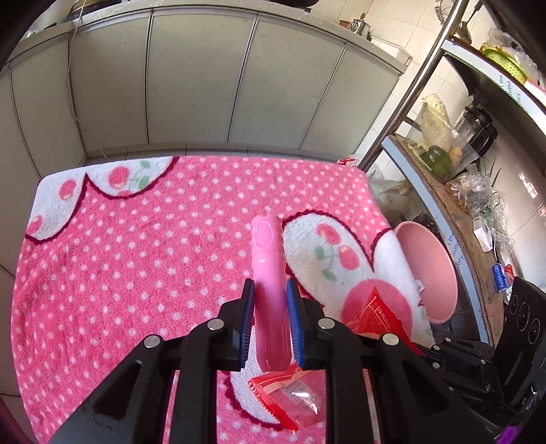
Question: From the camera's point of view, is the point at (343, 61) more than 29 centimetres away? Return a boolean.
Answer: true

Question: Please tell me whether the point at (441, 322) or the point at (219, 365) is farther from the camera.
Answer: the point at (441, 322)

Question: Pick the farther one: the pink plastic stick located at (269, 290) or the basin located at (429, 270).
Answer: the basin

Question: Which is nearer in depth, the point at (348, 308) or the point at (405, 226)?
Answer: the point at (348, 308)

